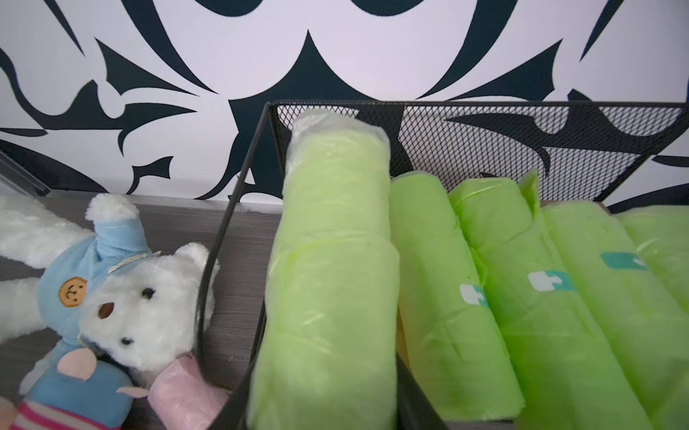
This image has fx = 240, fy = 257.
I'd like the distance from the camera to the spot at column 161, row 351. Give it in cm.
25.0 centimetres.

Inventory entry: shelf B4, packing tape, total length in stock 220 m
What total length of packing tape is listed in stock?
220 m

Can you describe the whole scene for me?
A light green plastic roll is in front of the camera, above a black mesh basket that has more green rolls beside it. On the left, a white plush bear in a light blue outfit lies with other soft toys on a dark wood-look surface. The backdrop is white with a bold dark swirling pattern.

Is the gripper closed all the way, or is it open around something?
It is partly open, with its dark jaws on either side of a green roll.

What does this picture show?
It shows several light green plastic-wrapped rolls in and above a black mesh basket, with soft toys lying to the left.

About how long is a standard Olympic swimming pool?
50 metres

